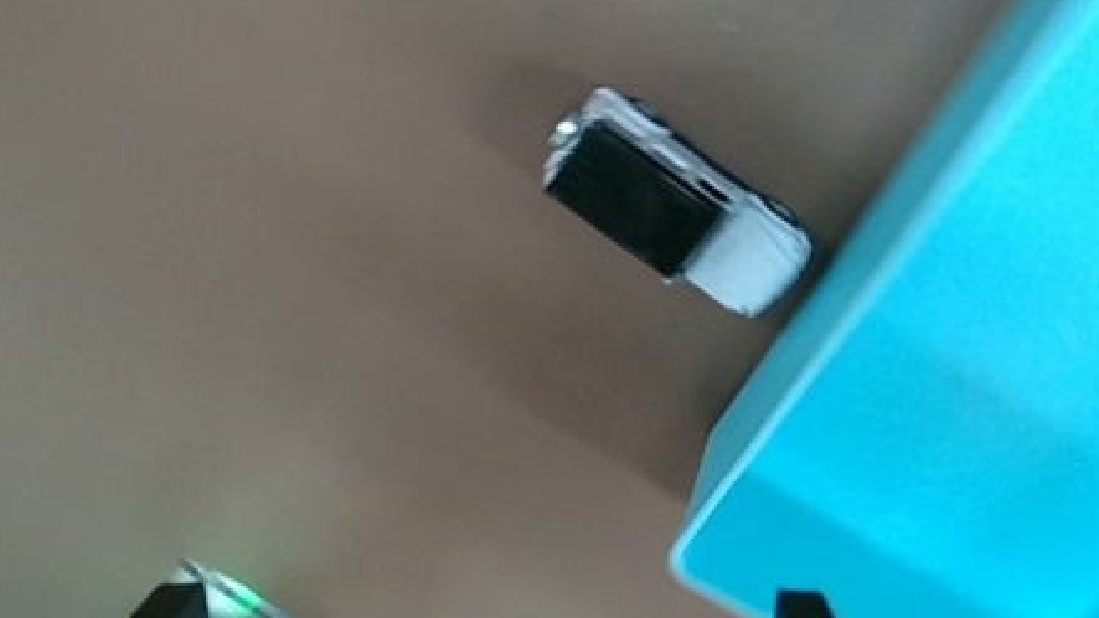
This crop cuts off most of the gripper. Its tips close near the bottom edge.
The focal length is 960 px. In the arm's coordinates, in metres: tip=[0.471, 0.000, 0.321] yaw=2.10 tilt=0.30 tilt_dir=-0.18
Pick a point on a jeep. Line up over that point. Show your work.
Jeep: pixel (673, 207)
Going straight down, the gripper lands at: (655, 198)
Offset right in the image ~ 0.008 m
Offset up in the image ~ -0.004 m
Image right, in the arm's axes = (cos(yaw), sin(yaw)) = (cos(2.10), sin(2.10)) = (-0.505, 0.863)
Image up, in the arm's axes = (-sin(yaw), cos(yaw)) = (-0.863, -0.505)
Move = offset right * image right + offset up * image up = 0.008 * (-0.505, 0.863) + (-0.004) * (-0.863, -0.505) = (-0.001, 0.009) m
New position = tip + move = (0.471, 0.000) + (-0.001, 0.009) = (0.470, 0.009) m
Distance to move = sqrt((-0.001)**2 + 0.009**2) = 0.009 m
Lined up before moving (within 0.02 m)? 0.009 < 0.02, so yes
